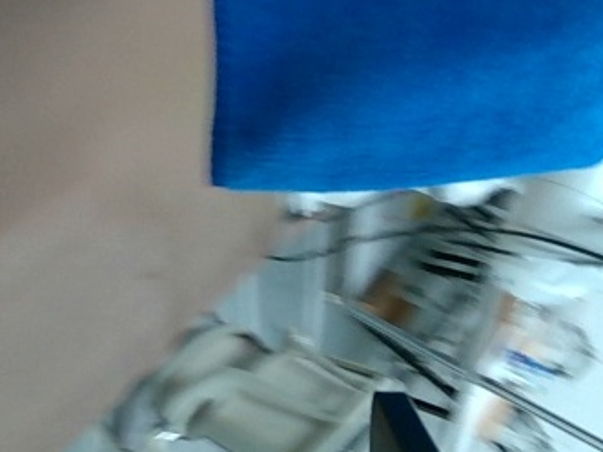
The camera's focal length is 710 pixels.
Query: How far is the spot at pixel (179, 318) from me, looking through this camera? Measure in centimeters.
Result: The camera is 92.9 cm from the spot at pixel (179, 318).
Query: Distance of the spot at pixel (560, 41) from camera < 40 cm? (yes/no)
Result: yes
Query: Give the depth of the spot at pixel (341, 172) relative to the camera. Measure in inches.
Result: 9.1 in or so.
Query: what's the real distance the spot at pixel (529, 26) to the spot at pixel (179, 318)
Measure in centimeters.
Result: Approximately 76.2 cm.
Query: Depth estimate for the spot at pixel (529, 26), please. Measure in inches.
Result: The depth is 8.9 in.
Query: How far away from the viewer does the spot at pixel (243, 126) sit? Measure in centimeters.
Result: Approximately 22.3 cm.
